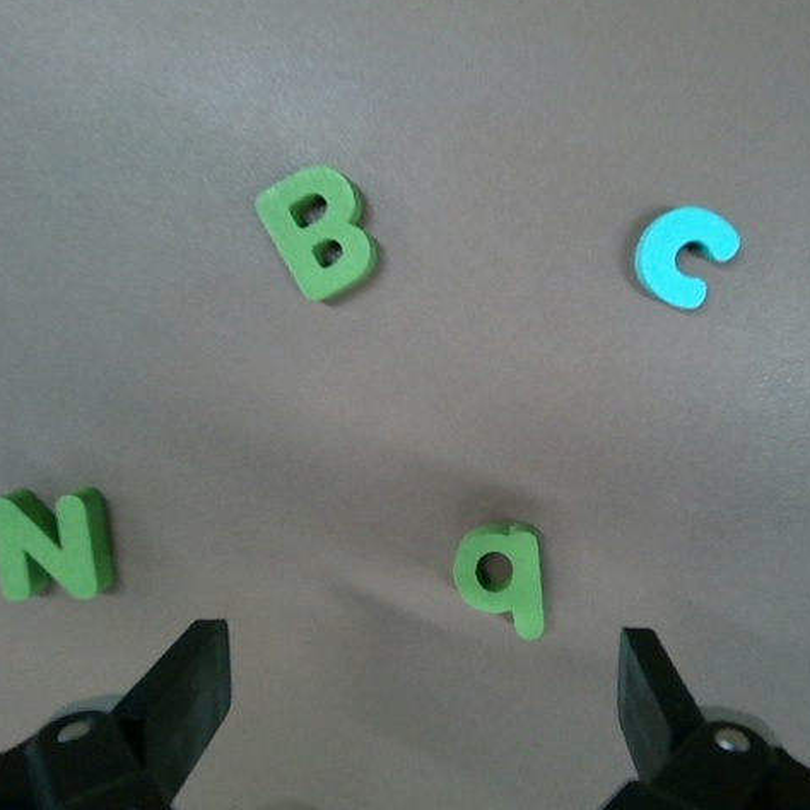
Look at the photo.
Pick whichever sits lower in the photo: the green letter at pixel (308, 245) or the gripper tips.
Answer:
the gripper tips
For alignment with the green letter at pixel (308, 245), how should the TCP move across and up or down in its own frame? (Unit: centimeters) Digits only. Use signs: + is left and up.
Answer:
[+3.1, +10.3]
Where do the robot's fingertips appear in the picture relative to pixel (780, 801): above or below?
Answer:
above
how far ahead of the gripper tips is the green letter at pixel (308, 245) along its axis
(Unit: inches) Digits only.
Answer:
0.6
